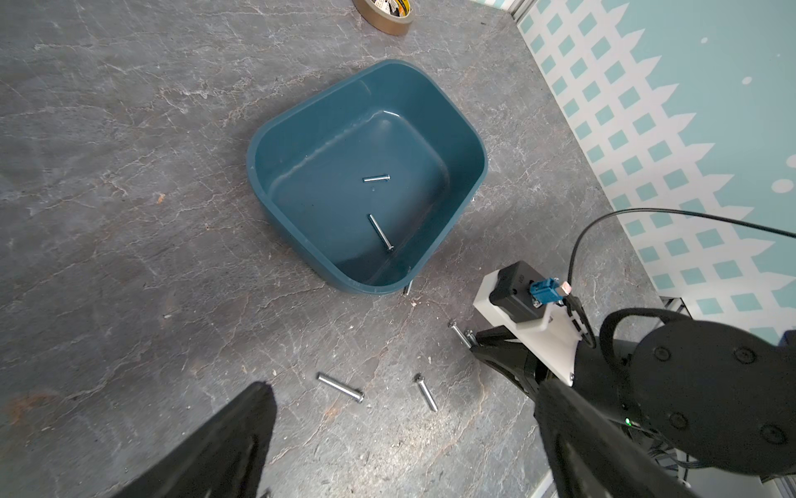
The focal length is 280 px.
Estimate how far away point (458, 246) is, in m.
0.348
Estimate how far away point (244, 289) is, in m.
0.228
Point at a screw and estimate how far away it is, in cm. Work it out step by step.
Position in the image: (418, 377)
Edges: (416, 375), (435, 411)
Apparent size = √((435 - 416)² + (411 - 375)²) = 41 px
Real size ≈ 3.7 cm
Depth = focal length · real size / apparent size = 280 · 3.7 / 41 = 25.3 cm
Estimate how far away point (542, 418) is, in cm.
9.5
